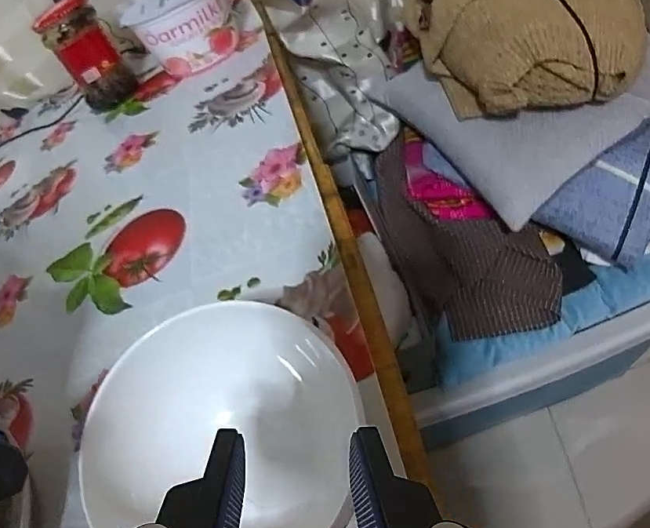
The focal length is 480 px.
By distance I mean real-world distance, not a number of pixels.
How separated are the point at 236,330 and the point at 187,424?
0.044 metres

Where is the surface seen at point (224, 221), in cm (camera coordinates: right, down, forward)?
(-6.3, -2.8, 30.3)

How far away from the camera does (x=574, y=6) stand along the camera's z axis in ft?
1.350

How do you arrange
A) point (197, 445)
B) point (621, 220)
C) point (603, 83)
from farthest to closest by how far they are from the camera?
point (621, 220) → point (603, 83) → point (197, 445)

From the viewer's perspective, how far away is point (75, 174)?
16.39 inches

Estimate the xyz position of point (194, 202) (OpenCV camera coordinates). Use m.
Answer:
(-0.090, -0.044, 0.326)

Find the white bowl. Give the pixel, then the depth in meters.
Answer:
(188, 386), 0.180 meters

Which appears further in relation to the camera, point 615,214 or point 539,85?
point 615,214

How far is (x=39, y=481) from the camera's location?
0.740 ft

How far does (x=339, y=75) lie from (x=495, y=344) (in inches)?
15.40

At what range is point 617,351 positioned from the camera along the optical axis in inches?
20.23

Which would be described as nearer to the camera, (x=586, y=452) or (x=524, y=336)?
(x=524, y=336)

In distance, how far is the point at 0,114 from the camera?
57.4cm

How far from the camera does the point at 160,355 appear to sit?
0.181 m

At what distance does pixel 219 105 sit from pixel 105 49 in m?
0.167

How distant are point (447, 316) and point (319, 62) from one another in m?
0.356

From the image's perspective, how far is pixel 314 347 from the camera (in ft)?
0.518

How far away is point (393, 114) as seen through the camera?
632 mm
